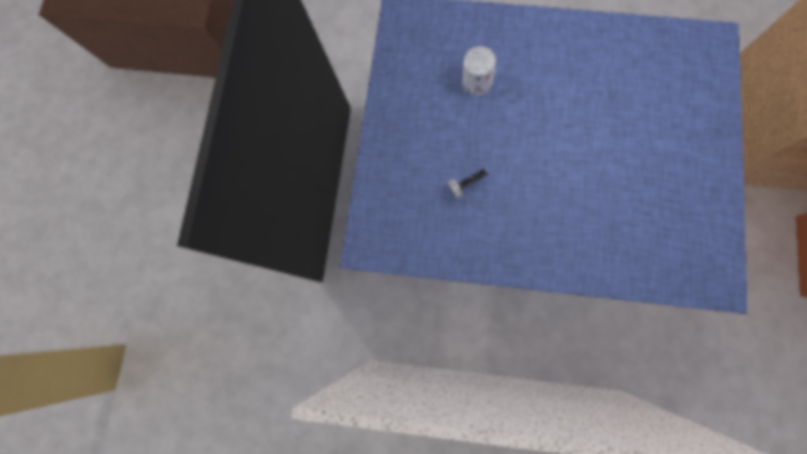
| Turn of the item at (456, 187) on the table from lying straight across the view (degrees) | 29 |
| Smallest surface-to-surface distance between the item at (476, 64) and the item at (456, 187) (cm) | 19 |
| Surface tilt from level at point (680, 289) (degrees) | 0 |
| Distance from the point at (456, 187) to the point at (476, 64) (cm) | 28 |
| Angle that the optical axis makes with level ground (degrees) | 79 |
